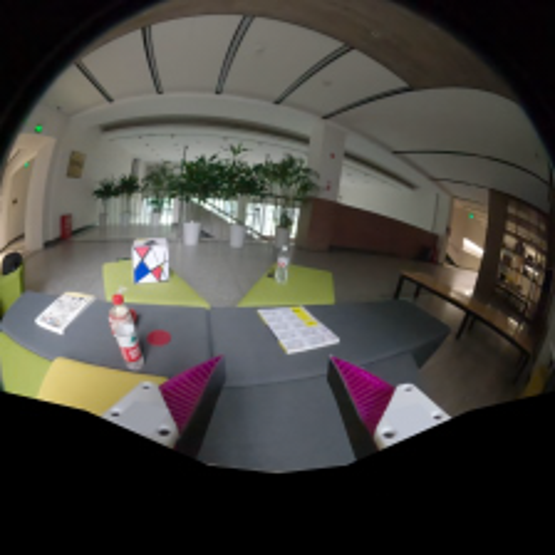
Assess if the desk at (249,348) is at a larger distance from the camera than point (286,318). True or false? It may not be in the frame, in which case answer "none". False.
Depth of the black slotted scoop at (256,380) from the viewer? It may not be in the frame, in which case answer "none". none
Locate a printed sheet and estimate the distance from the camera (meters). It may not be in the frame, in which case answer "none". (298,330), 0.852 m
